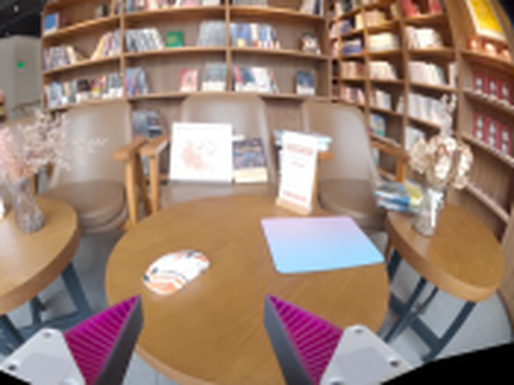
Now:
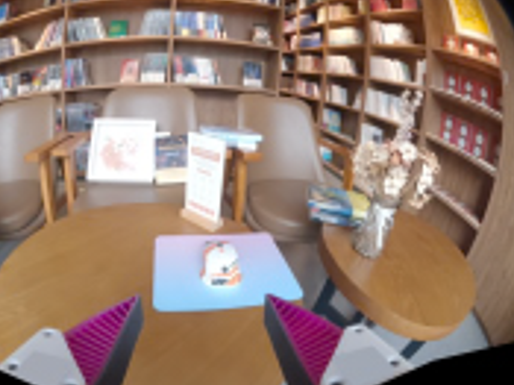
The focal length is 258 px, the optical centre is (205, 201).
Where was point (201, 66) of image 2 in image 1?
[258, 75]
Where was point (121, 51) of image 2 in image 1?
[180, 61]
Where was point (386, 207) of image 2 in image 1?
[436, 191]
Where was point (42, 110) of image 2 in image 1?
[117, 114]
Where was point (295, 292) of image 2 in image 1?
[378, 257]
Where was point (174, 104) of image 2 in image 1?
[247, 110]
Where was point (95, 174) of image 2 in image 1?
[177, 174]
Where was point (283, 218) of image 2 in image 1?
[352, 211]
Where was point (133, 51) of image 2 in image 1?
[191, 61]
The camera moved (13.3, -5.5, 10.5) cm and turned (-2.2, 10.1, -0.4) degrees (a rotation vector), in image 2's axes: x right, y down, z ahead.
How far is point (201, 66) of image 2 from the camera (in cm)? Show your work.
Match in image 1: (258, 75)
Lens distortion: too large to triangulate
Estimated depth ~ 175.9 cm
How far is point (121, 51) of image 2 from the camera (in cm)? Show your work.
Match in image 1: (180, 61)
Lens distortion: too large to triangulate
Estimated depth ~ 181.6 cm
